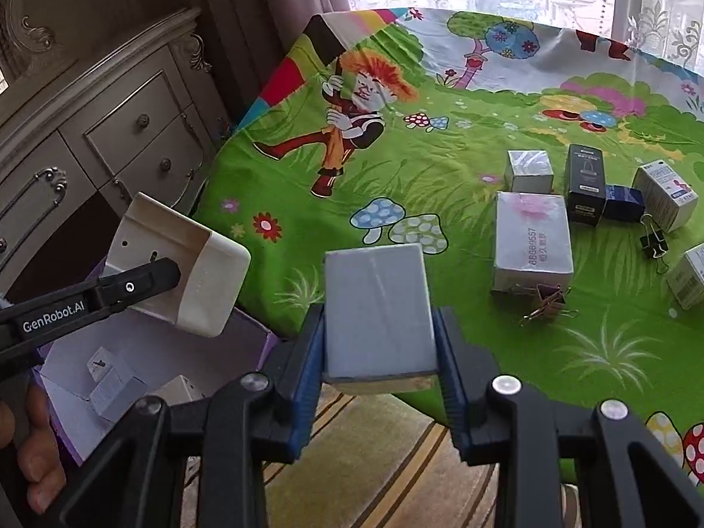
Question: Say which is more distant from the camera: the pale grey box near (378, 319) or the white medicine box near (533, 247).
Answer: The farther one is the white medicine box.

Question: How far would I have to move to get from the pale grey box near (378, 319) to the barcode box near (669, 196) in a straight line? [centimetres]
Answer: Around 33.4 centimetres.

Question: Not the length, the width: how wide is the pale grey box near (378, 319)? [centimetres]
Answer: It's about 3.3 centimetres across.

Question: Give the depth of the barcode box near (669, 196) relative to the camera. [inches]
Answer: The depth is 11.0 inches.

